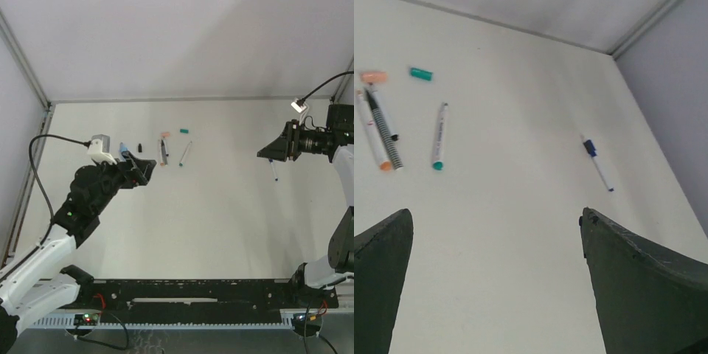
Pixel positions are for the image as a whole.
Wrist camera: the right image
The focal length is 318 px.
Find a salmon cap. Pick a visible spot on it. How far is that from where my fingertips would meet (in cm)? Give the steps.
Where the fingertips would meet: pixel (496, 215), depth: about 14.9 cm
Salmon cap: pixel (373, 76), depth: about 41.2 cm
Forward = object depth - fingertip depth = 41.2 - 14.9 = 26.3 cm
Right of the fingertips: about -16.4 cm
Down from the fingertips: about -15.0 cm
Distance = sqrt(forward^2 + right^2 + down^2) = sqrt(26.3^2 + (-16.4)^2 + (-15.0)^2) = 34.4 cm
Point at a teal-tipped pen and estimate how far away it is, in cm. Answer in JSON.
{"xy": [439, 136], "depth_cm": 42.4}
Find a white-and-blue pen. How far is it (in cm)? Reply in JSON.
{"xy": [596, 163], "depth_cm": 59.3}
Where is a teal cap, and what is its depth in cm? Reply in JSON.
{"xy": [421, 73], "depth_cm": 45.6}
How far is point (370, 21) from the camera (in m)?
0.459
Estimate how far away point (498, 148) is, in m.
0.480
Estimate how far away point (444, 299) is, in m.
0.340
